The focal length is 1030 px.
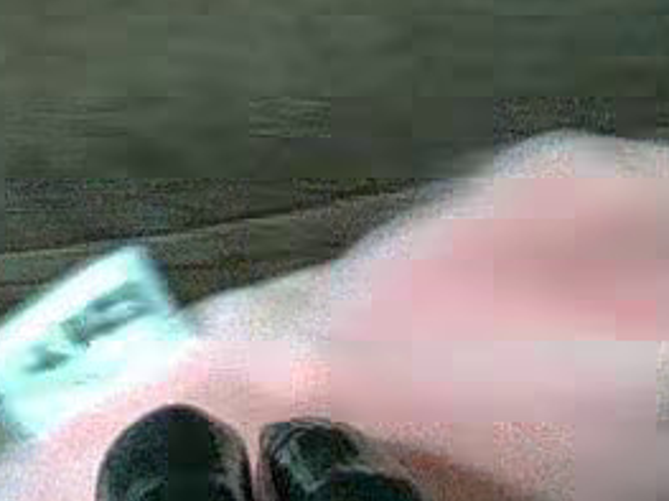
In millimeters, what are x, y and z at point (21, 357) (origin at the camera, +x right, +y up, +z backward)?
(-44, -15, -141)

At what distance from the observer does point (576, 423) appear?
0.112 meters

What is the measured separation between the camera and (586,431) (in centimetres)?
11.2

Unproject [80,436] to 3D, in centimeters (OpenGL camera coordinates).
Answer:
(-3.5, -2.6, -13.7)

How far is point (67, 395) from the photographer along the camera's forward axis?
0.138 metres

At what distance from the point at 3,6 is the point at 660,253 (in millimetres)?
81

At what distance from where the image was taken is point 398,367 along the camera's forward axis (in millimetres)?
115

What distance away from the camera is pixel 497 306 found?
4.49 inches

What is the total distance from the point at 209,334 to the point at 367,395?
23mm

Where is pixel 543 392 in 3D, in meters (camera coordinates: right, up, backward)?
(0.022, -0.015, -0.113)

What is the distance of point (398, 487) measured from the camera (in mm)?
79

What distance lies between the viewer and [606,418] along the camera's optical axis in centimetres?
11.3

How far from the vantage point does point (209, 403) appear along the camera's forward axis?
12.3 cm

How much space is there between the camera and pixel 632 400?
11.3 cm

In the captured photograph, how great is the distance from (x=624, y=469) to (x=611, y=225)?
0.026m
